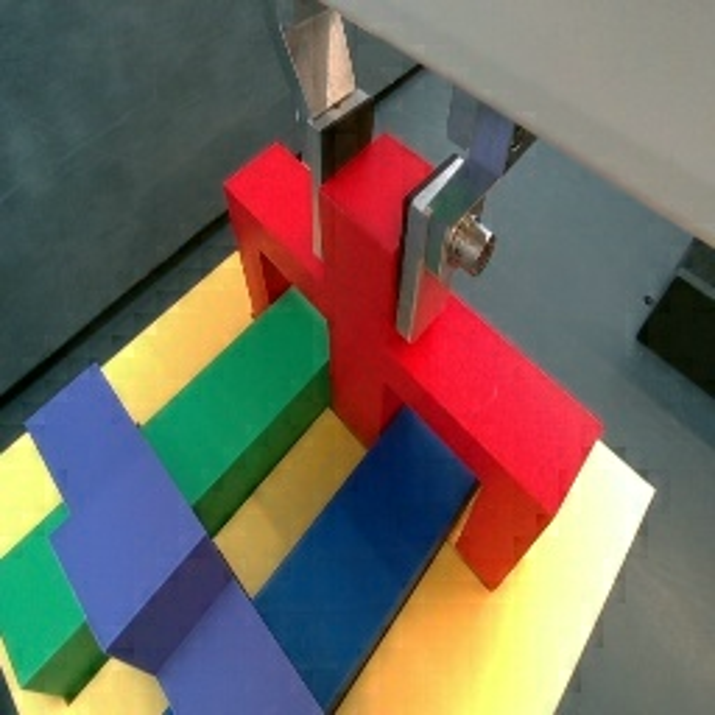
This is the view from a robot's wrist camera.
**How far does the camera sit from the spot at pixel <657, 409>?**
Somewhere near 0.276 m.

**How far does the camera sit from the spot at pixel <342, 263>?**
Somewhere near 0.141 m.

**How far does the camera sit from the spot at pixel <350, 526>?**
Somewhere near 0.162 m.

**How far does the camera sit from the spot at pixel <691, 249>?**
Somewhere near 0.312 m.

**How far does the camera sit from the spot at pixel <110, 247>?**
Somewhere near 0.304 m.

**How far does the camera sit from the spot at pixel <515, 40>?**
Somewhere near 0.064 m.

